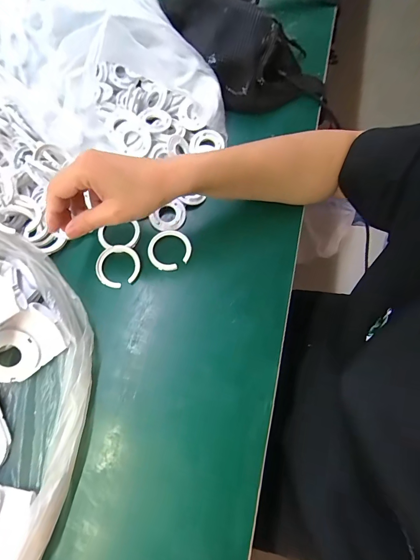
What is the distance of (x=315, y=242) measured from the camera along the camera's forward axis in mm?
1119

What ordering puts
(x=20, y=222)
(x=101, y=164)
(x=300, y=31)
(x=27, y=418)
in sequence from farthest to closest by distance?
(x=300, y=31), (x=20, y=222), (x=27, y=418), (x=101, y=164)

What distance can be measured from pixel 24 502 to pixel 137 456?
0.11 meters

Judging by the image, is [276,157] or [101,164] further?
[276,157]

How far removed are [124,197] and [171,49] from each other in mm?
249

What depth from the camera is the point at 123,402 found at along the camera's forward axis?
30.3 centimetres

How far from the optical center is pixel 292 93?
458 millimetres

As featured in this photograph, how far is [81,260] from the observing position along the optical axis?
0.36 meters

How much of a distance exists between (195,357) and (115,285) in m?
0.12

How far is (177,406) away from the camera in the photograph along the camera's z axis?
303 mm

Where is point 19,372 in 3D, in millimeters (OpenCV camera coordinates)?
(-199, 97, 302)

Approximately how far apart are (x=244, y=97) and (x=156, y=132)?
13.9 centimetres

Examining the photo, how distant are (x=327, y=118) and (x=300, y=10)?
222mm

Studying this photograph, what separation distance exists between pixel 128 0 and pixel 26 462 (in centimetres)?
55.4

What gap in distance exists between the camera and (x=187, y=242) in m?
0.37

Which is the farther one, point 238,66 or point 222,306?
point 238,66

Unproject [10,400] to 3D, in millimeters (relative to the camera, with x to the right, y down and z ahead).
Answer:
(-211, 128, 304)

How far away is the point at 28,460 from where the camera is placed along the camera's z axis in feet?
0.93

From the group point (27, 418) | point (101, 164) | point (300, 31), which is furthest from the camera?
point (300, 31)

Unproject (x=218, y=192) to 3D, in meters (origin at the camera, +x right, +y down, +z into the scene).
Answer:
(0.008, -0.091, 0.333)

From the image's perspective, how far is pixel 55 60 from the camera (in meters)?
0.37

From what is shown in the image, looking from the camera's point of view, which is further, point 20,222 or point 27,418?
point 20,222

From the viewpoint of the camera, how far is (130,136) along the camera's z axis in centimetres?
38.9
